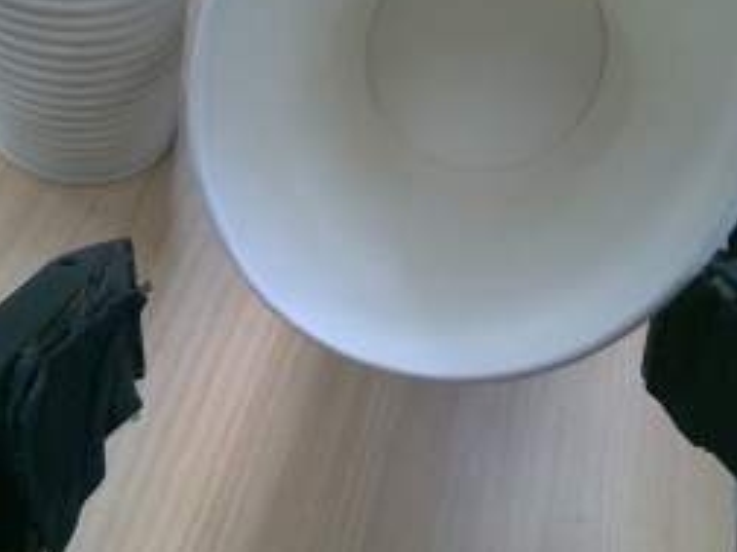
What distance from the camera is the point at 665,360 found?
0.097 metres

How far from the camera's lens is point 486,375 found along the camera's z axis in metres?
0.094

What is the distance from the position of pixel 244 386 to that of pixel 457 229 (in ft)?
0.395

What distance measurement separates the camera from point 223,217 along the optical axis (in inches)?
3.69

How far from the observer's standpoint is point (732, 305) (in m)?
0.084

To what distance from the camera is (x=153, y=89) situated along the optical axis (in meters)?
0.207

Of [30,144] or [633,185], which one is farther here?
[30,144]

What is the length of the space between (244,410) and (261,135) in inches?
5.14

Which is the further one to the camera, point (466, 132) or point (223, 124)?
point (466, 132)

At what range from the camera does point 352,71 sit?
120 millimetres

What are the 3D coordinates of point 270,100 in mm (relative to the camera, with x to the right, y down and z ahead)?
(-16, -28, 101)

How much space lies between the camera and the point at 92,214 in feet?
0.735

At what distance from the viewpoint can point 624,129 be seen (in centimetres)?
11.0

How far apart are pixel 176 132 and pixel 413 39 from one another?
155 millimetres

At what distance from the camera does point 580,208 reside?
11.1cm

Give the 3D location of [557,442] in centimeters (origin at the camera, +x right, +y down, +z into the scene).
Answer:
(6.9, 6.2, 24.1)

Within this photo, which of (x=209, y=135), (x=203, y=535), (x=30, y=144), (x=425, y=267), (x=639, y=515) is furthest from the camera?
(x=639, y=515)

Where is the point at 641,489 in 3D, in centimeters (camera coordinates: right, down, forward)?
(10.1, 7.9, 24.2)

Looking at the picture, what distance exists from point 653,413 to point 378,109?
19.4 cm

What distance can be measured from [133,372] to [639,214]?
80mm

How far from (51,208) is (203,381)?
8.4cm

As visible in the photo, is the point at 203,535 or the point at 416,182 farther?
the point at 203,535

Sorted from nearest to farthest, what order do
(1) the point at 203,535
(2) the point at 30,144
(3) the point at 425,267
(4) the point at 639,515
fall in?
(3) the point at 425,267, (1) the point at 203,535, (2) the point at 30,144, (4) the point at 639,515
